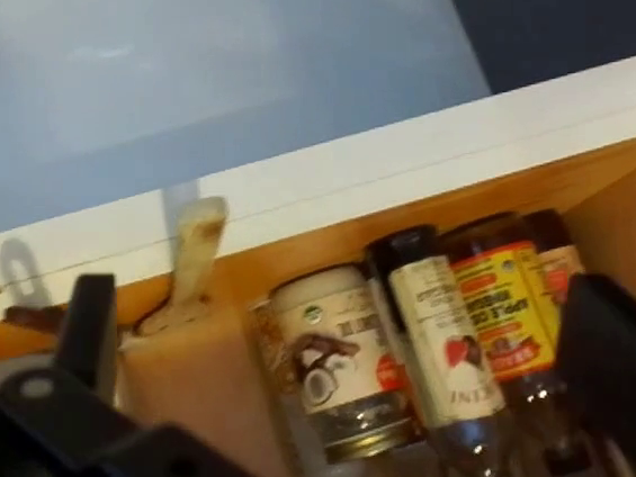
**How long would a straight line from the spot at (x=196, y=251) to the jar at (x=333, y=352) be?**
Approx. 22.6 cm

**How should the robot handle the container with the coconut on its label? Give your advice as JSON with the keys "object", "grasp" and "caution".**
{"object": "jar with a coconut label", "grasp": "close the fingers around the sides of its body and lift slowly", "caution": "avoid knocking the bottle right next to it, and grip firmly so it does not slip"}

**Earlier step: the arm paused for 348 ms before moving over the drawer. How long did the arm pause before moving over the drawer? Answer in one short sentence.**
The arm paused for 348 ms.

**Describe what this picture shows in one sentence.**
A dark gripper is above an open wooden drawer with a white front edge, which holds several bottles and a jar with a coconut picture on its label.

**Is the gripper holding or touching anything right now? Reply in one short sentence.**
The gripper doesn't appear to be holding anything, as its dark fingers look apart with nothing clasped between them.

